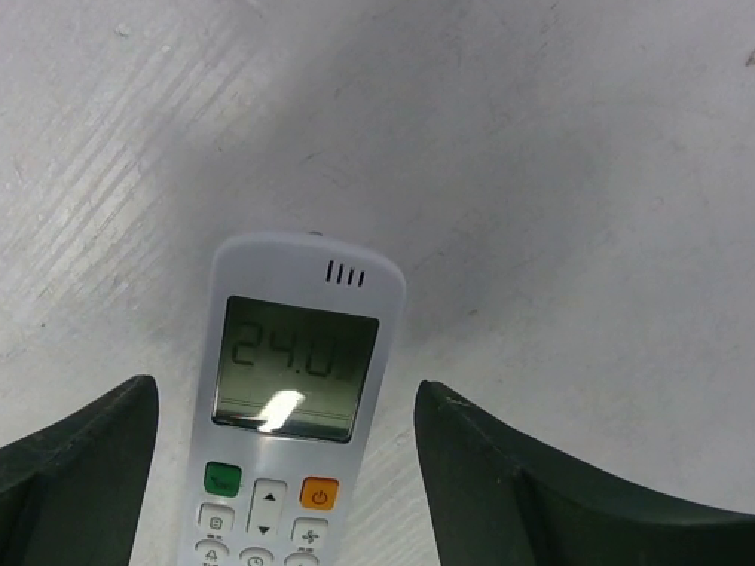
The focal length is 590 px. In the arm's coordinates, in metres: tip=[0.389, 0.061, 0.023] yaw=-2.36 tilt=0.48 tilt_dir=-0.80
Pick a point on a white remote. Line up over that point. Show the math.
White remote: pixel (306, 308)
Where the gripper would land: (284, 390)
Offset right in the picture: about 0.006 m
Offset up in the picture: about 0.024 m
Picture right, in the arm's axes = (cos(yaw), sin(yaw)) = (cos(-2.36), sin(-2.36)) = (-0.710, -0.704)
Picture up, in the arm's axes = (-sin(yaw), cos(yaw)) = (0.704, -0.710)
Move = offset right * picture right + offset up * picture up = 0.006 * (-0.710, -0.704) + 0.024 * (0.704, -0.710) = (0.013, -0.021) m
New position = tip + move = (0.389, 0.061) + (0.013, -0.021) = (0.402, 0.040) m
Length of the move = sqrt(0.013^2 + (-0.021)^2) = 0.025 m
Already lined up (within 0.02 m)? 0.025 >= 0.02, so no
